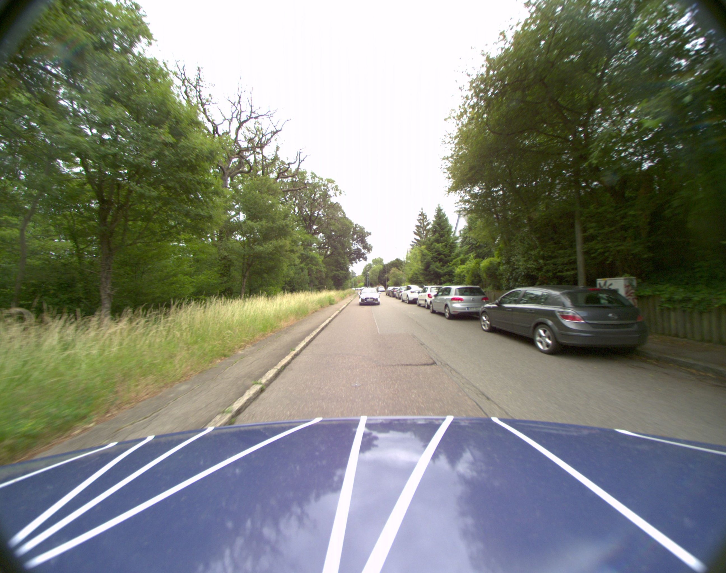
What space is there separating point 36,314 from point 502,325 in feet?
41.1

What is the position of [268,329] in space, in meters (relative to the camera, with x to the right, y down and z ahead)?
(-3.12, 1.30, 8.30)

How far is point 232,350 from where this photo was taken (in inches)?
230

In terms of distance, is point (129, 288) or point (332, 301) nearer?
point (129, 288)

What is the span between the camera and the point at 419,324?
10473mm

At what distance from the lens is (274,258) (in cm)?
1842

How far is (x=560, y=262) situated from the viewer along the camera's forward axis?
9.54m

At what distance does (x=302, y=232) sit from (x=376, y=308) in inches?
900

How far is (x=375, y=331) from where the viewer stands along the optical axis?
923 cm

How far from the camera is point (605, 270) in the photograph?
9303 mm

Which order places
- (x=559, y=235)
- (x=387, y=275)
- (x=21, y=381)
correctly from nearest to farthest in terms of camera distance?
(x=21, y=381) < (x=559, y=235) < (x=387, y=275)

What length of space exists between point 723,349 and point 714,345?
134 millimetres

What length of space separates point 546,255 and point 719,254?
12.7ft

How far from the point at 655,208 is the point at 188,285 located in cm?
1807

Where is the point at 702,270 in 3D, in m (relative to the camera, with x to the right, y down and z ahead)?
(8.89, -0.49, 6.71)

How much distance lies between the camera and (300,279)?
105 feet

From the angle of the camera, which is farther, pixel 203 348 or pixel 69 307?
pixel 69 307

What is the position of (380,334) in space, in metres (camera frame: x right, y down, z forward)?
(0.53, 1.55, 8.69)

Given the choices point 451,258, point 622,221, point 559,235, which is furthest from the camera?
point 451,258

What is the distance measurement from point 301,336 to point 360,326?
283 centimetres

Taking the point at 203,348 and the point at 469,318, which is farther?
the point at 469,318

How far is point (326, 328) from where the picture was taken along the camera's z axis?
33.6 ft

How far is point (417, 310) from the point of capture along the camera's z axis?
16418mm
